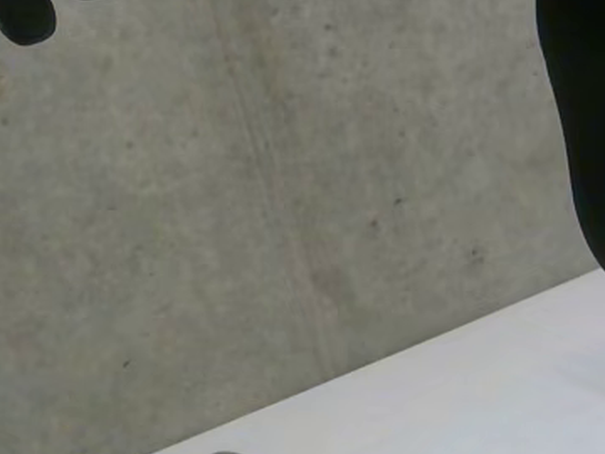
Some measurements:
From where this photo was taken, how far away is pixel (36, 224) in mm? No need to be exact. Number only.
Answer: 658
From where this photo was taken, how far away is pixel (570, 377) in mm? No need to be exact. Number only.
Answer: 596
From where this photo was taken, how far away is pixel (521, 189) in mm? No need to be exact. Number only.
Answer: 818
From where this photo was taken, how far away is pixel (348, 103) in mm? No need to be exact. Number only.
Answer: 745
